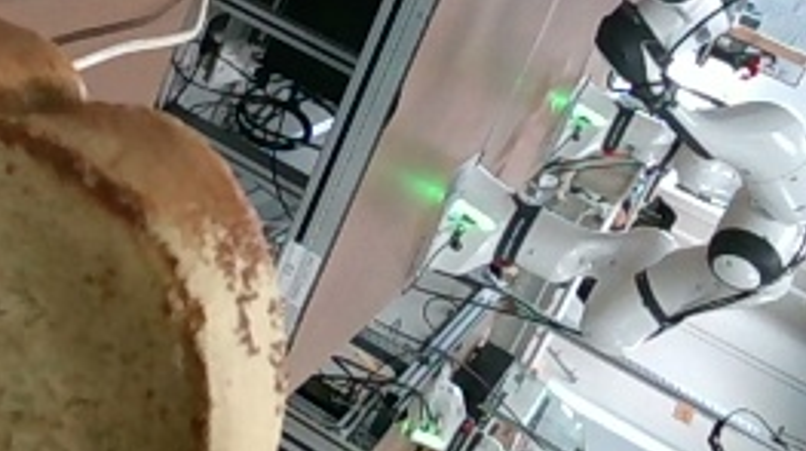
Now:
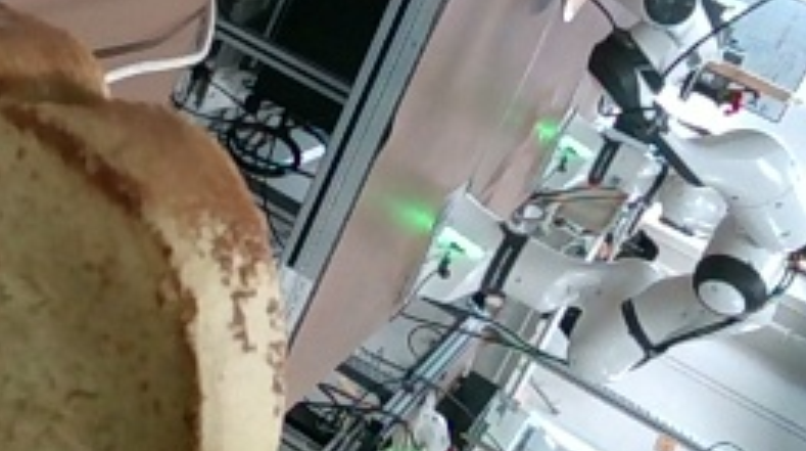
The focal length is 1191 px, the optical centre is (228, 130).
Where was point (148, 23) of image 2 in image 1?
[135, 1]
